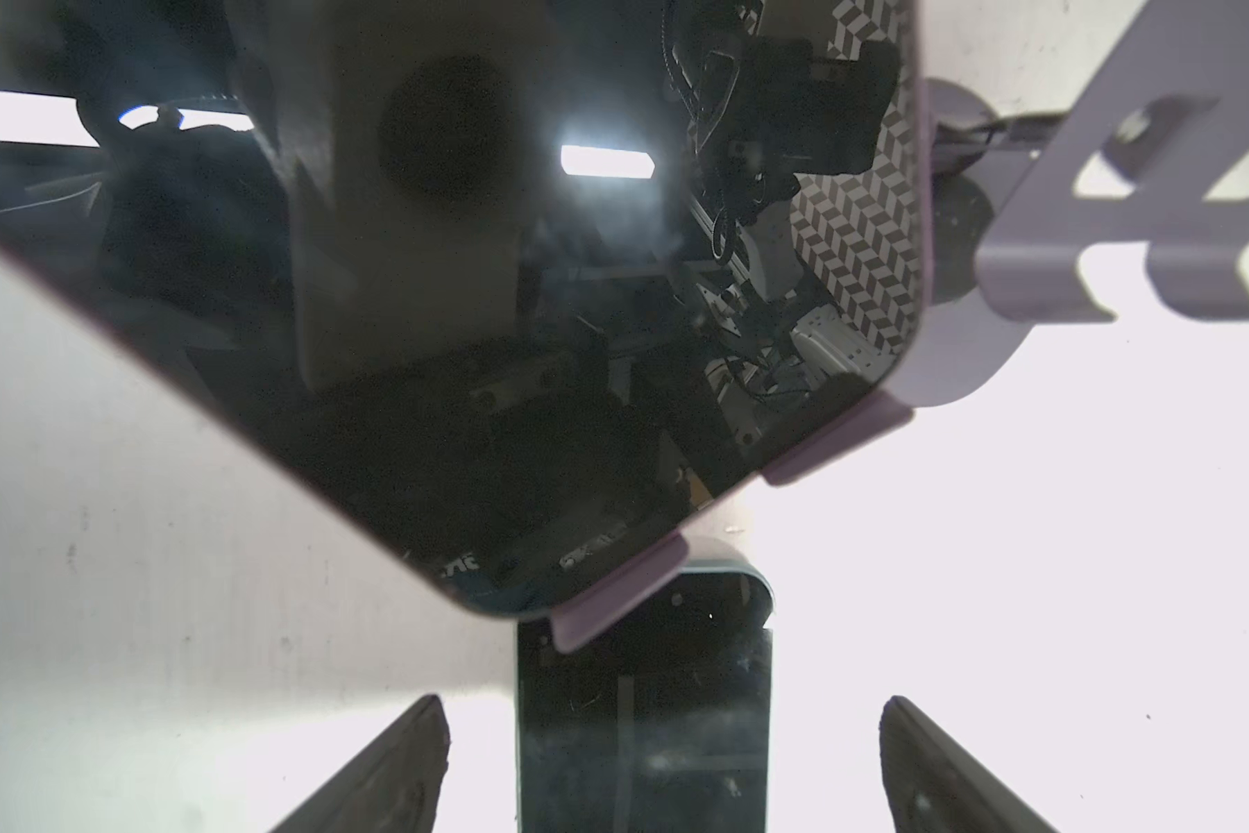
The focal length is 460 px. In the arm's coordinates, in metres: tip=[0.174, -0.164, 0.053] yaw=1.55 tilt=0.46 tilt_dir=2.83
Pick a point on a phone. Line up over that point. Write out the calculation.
Phone: at (642, 720)
Where the gripper would land: (622, 625)
Gap right in the picture: about 0.006 m
Gap up in the picture: about -0.028 m
Picture right, in the arm's axes = (cos(yaw), sin(yaw)) = (cos(1.55), sin(1.55)) = (0.021, 1.000)
Picture up, in the arm's axes = (-sin(yaw), cos(yaw)) = (-1.000, 0.021)
Move = gap right * picture right + gap up * picture up = 0.006 * (0.021, 1.000) + (-0.028) * (-1.000, 0.021) = (0.028, 0.005) m
New position = tip + move = (0.174, -0.164) + (0.028, 0.005) = (0.202, -0.159) m
Distance to move = sqrt(0.028^2 + 0.005^2) = 0.028 m
Lined up to begin with (within 0.02 m)? 0.028 >= 0.02, so no
